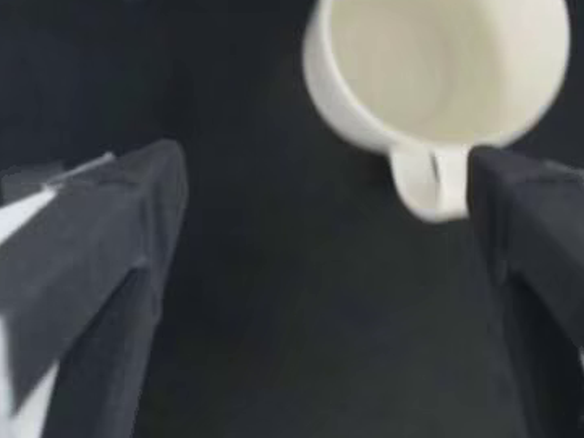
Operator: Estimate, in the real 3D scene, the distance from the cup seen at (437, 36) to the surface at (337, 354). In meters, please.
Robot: I'd say 0.129 meters.
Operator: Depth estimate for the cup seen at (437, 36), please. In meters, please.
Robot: Roughly 0.398 meters from the viewpoint.
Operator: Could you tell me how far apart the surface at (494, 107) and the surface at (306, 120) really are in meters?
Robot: About 0.072 meters apart.
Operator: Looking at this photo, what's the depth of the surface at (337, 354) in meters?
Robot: 0.397 meters.
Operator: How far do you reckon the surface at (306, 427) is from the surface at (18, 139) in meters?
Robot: The distance is about 0.151 meters.
